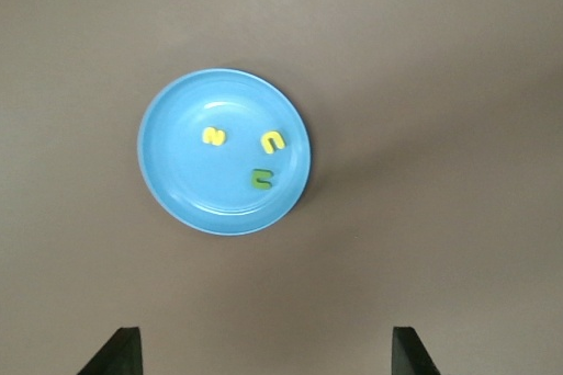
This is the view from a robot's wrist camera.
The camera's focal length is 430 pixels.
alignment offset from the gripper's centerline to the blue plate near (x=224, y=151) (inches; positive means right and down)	(-2.9, -2.4)
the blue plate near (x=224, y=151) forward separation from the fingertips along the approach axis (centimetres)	34.7
